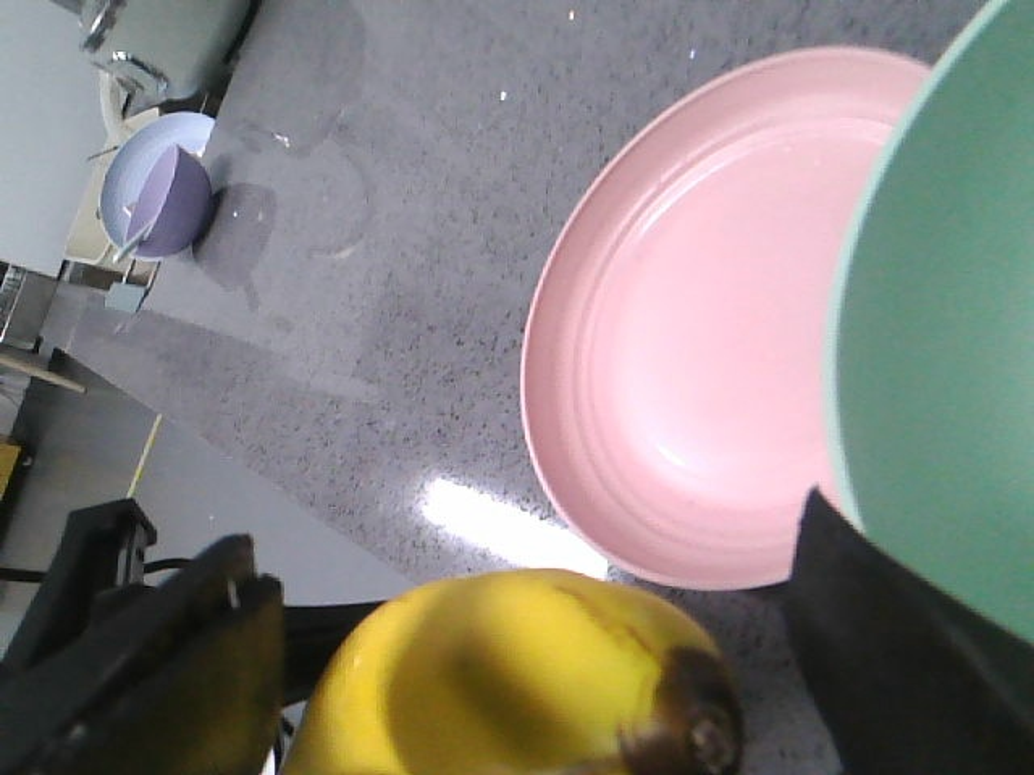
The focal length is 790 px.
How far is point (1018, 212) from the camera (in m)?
0.177
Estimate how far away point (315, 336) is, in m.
0.581
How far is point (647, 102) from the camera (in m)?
0.380
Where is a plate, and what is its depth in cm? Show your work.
Location: (672, 364)
Opposite edges: (641, 574), (757, 63)
Size in the image = sqrt((757 - 641)^2 + (574 - 63)^2) = 524 px
True size: about 19.2 cm
Depth = focal length * true size / size in the image = 790 * 19.2 / 524 = 28.9 cm
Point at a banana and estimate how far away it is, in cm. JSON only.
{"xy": [508, 670], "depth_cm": 10.4}
